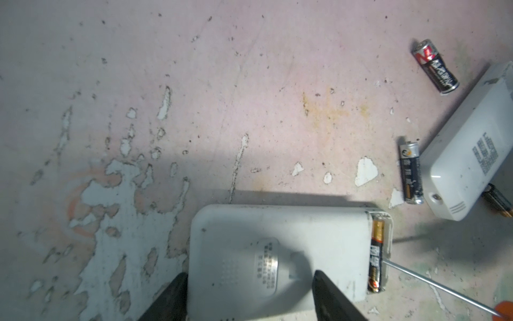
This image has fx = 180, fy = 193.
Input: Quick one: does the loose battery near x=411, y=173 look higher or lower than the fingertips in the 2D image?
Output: In the 2D image, the loose battery near x=411, y=173 appears higher than the fingertips.
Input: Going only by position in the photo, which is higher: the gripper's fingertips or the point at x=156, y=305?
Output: In the photo, the gripper's fingertips appear higher than the point at x=156, y=305.
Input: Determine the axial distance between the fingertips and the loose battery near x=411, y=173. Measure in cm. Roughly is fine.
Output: Close to 5 centimetres.
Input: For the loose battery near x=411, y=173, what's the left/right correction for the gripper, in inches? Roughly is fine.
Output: That's 5 inches right.
